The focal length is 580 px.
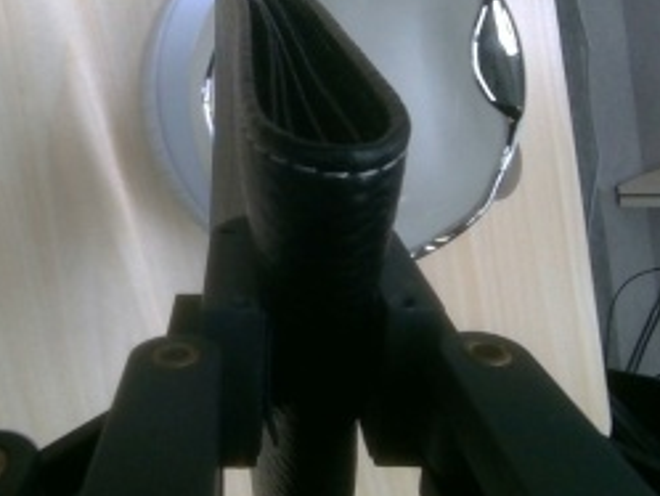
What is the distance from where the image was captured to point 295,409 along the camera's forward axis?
0.295 ft

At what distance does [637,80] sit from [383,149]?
1.744 m

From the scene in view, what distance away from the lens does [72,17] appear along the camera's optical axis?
0.771 ft

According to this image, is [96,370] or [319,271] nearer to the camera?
[319,271]

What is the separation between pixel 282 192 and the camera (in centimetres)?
7.4

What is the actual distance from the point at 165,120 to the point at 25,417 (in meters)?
0.147

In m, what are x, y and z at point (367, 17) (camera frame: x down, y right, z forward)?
(-0.089, 0.014, 0.223)

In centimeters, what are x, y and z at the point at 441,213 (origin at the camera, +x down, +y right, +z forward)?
(-1.4, 4.5, 24.5)

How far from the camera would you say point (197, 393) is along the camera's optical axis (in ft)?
0.203

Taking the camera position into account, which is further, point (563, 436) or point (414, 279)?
point (414, 279)

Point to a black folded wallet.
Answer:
(308, 131)

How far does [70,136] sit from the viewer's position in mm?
240

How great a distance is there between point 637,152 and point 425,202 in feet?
5.140

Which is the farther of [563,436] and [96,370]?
[96,370]

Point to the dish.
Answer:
(436, 49)

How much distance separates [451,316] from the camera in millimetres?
395

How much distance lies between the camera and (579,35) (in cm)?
144.0

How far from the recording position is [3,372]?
0.234 m

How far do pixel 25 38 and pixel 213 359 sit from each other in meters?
0.219
